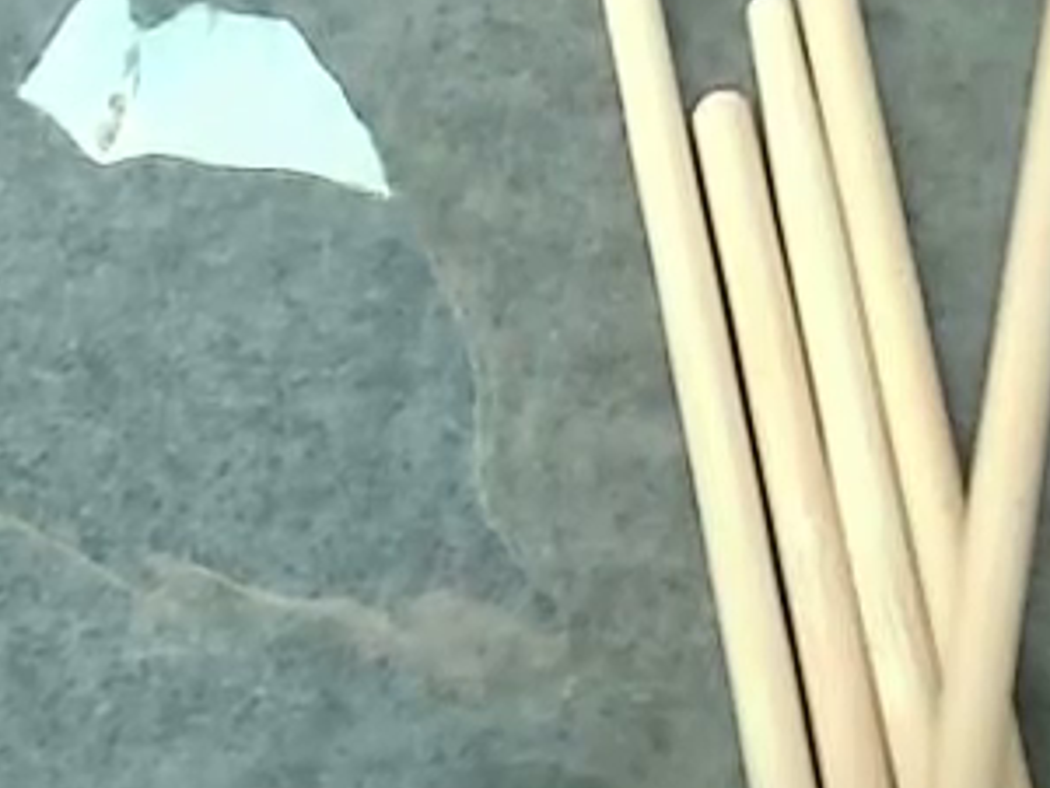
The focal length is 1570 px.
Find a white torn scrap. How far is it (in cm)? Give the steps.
Position in the image: (215, 89)
Edges: (196, 162), (245, 16)
Apparent size = sqrt((245 - 196)**2 + (162 - 16)**2) = 154 px
Physical size ~ 1.8 cm
Depth = focal length * physical size / apparent size = 1570 * 1.8 / 154 = 18.4 cm
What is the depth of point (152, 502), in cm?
16.6
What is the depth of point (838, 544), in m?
0.146
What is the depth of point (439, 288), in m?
0.165
